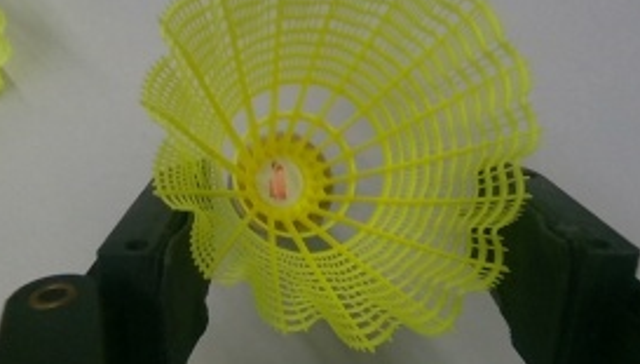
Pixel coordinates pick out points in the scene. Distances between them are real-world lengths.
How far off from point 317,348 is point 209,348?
0.028 metres

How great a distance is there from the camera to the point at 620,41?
175 mm

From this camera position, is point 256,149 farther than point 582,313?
Yes

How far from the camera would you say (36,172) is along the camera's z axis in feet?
0.499

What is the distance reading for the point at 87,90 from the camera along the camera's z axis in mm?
164

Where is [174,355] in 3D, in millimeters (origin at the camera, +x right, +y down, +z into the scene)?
(-21, 25, 73)

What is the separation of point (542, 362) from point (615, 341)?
0.035 feet

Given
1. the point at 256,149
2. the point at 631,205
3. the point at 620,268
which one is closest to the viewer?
the point at 620,268

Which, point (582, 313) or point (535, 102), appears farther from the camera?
point (535, 102)

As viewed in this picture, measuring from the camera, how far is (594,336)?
0.240 ft

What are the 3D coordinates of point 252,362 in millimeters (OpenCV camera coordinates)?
(-18, 47, 132)

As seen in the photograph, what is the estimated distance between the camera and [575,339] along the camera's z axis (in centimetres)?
7.3

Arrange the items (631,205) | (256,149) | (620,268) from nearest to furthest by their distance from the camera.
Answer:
(620,268) < (256,149) < (631,205)

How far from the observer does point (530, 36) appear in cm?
17.5

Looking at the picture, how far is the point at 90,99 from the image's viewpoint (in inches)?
6.39

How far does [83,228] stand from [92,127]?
0.034 metres

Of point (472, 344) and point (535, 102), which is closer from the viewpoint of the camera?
point (472, 344)

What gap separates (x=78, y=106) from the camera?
161mm

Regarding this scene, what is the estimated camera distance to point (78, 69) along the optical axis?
0.167m

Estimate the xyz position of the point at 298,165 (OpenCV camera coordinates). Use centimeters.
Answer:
(-0.6, -0.4, 13.2)

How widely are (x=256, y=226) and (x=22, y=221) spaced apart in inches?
2.92

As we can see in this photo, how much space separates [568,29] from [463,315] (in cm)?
10.7
